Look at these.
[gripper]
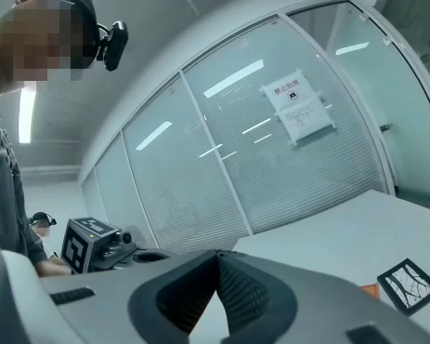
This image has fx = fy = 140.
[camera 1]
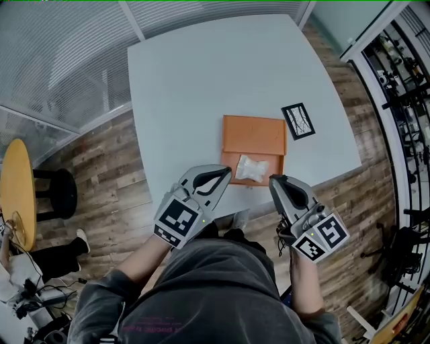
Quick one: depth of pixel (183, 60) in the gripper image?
approx. 1228 millimeters
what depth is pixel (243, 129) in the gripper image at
approx. 1015 millimeters
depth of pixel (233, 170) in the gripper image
approx. 1055 millimeters
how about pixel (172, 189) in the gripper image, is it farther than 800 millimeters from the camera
yes
